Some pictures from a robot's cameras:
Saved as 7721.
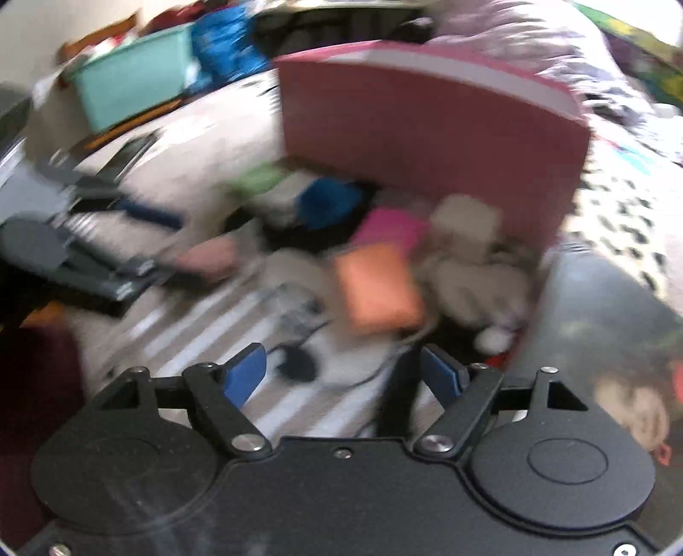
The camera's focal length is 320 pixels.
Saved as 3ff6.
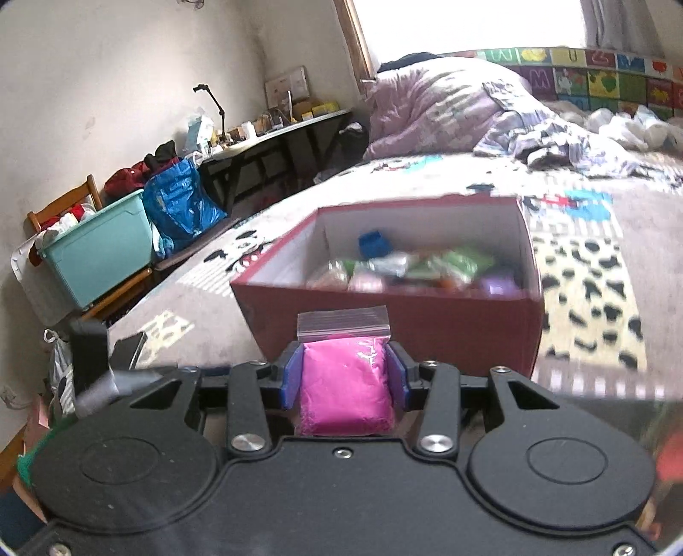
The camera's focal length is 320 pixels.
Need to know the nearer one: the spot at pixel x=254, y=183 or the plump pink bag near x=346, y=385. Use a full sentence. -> Out of the spot at pixel x=254, y=183 and the plump pink bag near x=346, y=385, closest to the camera is the plump pink bag near x=346, y=385.
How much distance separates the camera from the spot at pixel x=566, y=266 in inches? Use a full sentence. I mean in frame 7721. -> As far as I can tell, the spot at pixel x=566, y=266 is 6.5 in from the camera.
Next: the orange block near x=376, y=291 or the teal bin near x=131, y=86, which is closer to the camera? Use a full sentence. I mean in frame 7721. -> Between the orange block near x=376, y=291 and the teal bin near x=131, y=86, the one more in the foreground is the orange block.
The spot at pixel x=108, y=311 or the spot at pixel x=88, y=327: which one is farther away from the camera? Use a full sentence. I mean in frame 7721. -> Of the pair the spot at pixel x=108, y=311 and the spot at pixel x=88, y=327, the one farther out is the spot at pixel x=88, y=327.
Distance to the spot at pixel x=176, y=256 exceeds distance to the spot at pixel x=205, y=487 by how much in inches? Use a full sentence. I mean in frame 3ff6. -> The range offset of the spot at pixel x=176, y=256 beyond the spot at pixel x=205, y=487 is 44.6 in.
